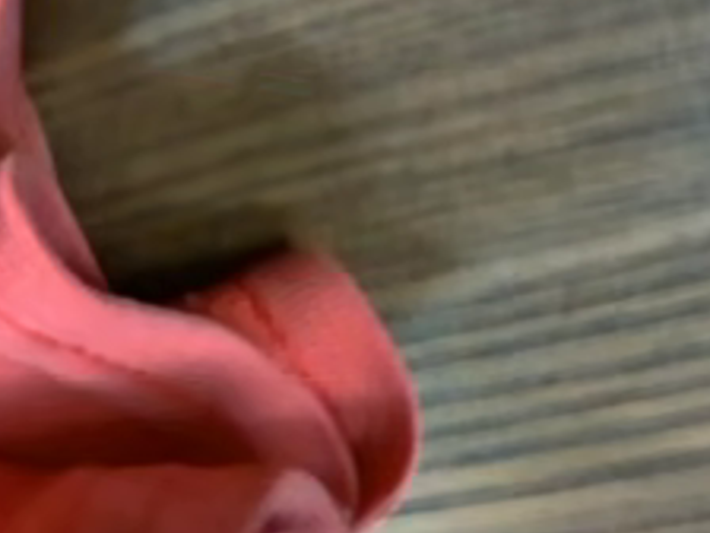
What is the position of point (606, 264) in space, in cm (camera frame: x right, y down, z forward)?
(2.4, 0.0, 11.0)

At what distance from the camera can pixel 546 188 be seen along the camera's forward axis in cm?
10.5

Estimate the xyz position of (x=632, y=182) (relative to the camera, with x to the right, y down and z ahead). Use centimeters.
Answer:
(2.5, -0.8, 10.5)

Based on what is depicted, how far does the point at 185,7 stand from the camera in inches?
3.81

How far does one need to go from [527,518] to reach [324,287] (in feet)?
0.135

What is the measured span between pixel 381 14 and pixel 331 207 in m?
0.021

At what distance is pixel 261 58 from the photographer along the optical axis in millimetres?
99

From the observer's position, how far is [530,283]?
0.365ft

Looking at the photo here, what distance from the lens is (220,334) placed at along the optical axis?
3.98 inches

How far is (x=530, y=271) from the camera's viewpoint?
0.110m

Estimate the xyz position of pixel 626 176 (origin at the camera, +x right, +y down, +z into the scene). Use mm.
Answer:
(24, -9, 104)

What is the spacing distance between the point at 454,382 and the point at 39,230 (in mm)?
48

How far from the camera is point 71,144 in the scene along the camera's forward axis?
0.105 m

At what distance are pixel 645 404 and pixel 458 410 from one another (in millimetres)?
19

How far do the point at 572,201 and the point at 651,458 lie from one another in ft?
0.108

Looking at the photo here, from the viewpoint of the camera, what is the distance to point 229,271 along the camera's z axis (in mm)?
112

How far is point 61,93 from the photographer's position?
0.334 ft

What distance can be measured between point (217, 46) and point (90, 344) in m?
0.032
